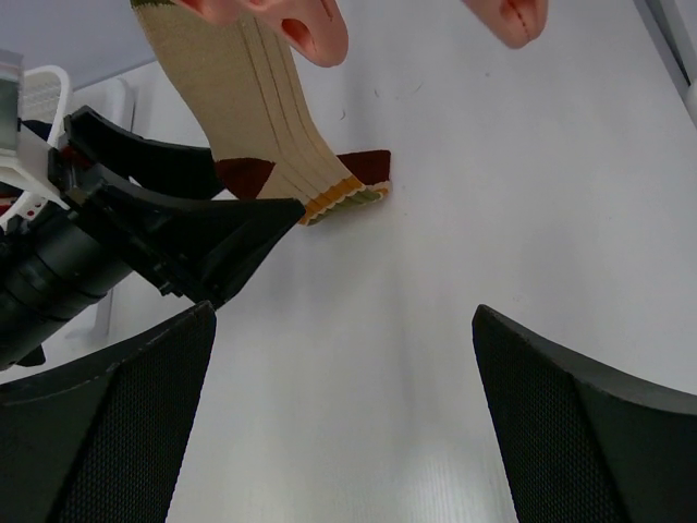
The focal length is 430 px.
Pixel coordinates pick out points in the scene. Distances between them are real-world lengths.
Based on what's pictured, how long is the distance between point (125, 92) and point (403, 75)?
0.382 metres

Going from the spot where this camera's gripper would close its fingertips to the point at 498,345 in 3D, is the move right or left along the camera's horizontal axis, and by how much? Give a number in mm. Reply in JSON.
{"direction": "right", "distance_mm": 46}

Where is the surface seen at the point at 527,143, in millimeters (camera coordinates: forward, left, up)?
(379, -158, 105)

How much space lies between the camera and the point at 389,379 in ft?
1.115

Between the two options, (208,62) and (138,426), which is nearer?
(138,426)

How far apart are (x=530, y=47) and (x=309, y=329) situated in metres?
0.347

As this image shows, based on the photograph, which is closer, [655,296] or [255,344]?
[655,296]

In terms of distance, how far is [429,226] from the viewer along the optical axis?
0.378 meters

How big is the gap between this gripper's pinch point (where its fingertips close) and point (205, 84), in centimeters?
17.0

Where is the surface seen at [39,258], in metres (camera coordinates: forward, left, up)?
(0.223, 0.164, 0.001)

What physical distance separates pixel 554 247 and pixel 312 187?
0.199m

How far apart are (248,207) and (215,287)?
0.168 ft

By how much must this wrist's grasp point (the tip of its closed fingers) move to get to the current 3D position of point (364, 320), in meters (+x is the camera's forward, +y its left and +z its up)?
(0.215, -0.015, -0.033)

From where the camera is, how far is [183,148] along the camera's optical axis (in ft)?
1.002

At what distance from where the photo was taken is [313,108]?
1.562 feet

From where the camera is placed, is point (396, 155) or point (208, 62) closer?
point (208, 62)

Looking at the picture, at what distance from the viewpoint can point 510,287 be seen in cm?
33.7

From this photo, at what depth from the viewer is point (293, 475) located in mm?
335

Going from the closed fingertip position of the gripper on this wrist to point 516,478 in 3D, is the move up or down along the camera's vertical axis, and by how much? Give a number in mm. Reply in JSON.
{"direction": "down", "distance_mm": 39}

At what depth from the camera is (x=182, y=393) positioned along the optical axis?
0.398 ft

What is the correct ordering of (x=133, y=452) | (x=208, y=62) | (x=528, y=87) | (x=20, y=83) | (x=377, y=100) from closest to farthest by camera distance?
(x=133, y=452) < (x=20, y=83) < (x=208, y=62) < (x=528, y=87) < (x=377, y=100)

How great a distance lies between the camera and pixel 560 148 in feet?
1.205

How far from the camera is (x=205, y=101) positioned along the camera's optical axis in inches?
9.83

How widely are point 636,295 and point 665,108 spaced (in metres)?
0.168

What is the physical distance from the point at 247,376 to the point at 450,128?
0.299 meters

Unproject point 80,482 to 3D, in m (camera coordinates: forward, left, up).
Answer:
(0.076, 0.049, -0.040)

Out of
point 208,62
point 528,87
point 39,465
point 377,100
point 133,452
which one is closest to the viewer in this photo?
point 39,465
